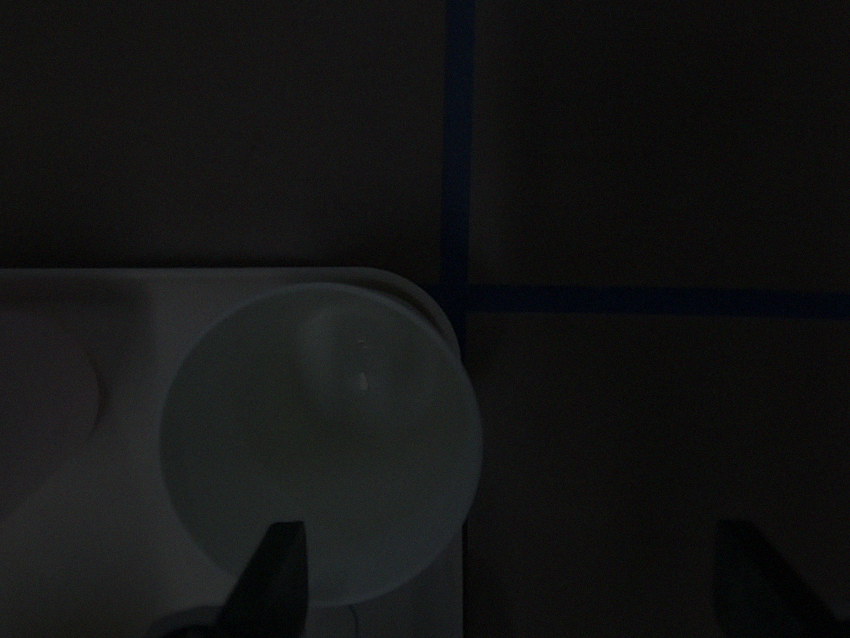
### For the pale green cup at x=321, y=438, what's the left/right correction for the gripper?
left: 0.062 metres

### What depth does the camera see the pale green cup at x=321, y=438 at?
0.225 metres

